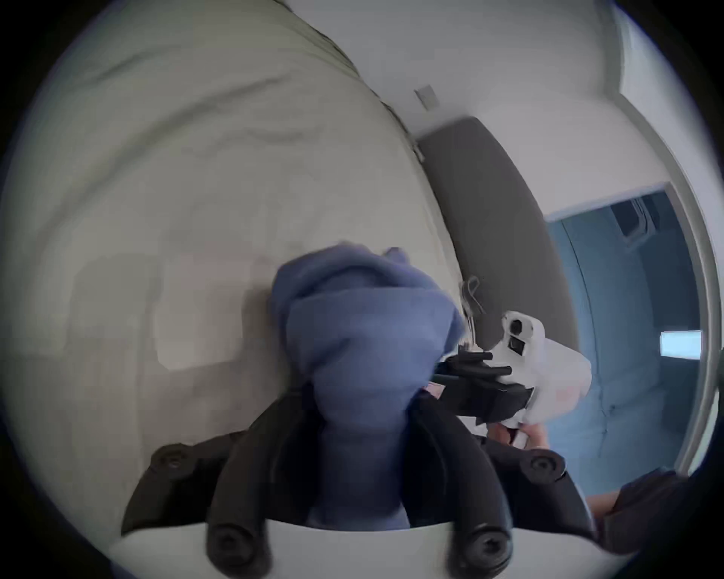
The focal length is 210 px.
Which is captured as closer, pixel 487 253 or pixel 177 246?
pixel 177 246

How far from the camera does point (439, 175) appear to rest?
104.2 cm

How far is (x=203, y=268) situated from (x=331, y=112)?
0.309m

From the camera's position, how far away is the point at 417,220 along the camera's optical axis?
1.568ft

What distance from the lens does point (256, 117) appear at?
0.412ft

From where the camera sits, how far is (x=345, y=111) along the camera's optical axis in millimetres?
302

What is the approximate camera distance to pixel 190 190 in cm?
8.0

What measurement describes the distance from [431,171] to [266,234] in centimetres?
124.3

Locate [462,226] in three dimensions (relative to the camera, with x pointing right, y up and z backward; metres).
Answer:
(0.479, 0.306, -0.933)

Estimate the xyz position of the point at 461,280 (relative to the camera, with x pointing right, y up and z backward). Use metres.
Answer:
(0.421, 0.043, -0.851)

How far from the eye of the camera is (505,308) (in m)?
0.760

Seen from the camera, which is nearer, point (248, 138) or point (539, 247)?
point (248, 138)

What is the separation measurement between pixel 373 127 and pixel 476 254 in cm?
69.9

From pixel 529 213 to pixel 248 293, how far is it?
43.27 inches

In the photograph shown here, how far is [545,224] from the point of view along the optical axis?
693 mm

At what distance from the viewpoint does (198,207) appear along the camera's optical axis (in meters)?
0.084

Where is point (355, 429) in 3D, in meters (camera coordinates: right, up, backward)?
(-0.003, -0.052, -0.069)

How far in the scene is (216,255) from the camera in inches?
3.55

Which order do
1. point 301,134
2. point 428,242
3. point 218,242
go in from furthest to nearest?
point 428,242 → point 301,134 → point 218,242

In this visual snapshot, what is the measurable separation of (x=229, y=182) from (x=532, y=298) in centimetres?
98.2

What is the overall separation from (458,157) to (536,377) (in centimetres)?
124.7

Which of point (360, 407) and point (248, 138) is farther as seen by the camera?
point (248, 138)

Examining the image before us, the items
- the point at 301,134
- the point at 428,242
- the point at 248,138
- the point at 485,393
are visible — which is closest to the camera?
the point at 248,138
